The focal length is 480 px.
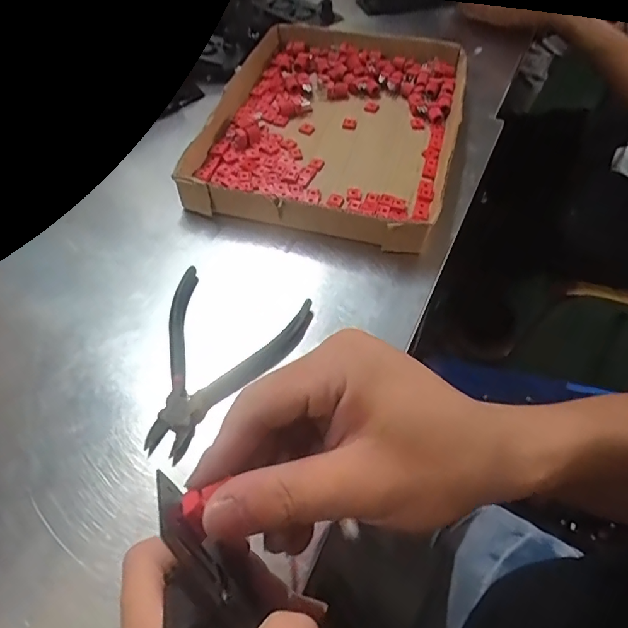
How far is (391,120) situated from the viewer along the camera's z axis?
50.9 centimetres

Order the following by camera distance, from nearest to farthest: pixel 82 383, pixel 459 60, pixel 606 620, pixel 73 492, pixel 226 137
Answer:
pixel 73 492 → pixel 82 383 → pixel 606 620 → pixel 226 137 → pixel 459 60

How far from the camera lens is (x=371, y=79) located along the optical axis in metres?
0.536

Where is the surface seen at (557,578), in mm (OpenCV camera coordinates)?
(199, 216, 392)

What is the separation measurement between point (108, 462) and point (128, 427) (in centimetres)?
2.4

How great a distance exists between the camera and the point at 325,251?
40.4cm

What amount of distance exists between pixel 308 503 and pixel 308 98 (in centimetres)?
48.2

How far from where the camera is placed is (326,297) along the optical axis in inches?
14.88

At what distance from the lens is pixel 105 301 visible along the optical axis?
15.11 inches

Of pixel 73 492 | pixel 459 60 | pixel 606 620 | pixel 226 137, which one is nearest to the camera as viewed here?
pixel 73 492

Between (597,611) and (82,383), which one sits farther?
(597,611)

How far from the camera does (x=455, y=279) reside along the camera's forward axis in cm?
111.9

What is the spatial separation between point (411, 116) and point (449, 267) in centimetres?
64.7

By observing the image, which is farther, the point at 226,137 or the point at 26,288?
the point at 226,137

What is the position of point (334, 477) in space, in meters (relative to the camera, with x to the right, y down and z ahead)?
(0.007, 0.059, 0.172)

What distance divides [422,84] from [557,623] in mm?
538

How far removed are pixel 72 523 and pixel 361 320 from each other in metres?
0.232

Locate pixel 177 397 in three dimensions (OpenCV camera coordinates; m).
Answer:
(-0.091, 0.056, 0.320)

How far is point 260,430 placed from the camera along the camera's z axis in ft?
0.594

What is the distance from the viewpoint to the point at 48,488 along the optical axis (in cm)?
29.6

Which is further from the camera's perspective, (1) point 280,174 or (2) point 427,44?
(2) point 427,44

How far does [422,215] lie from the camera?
0.422 metres

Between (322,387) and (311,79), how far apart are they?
478 millimetres
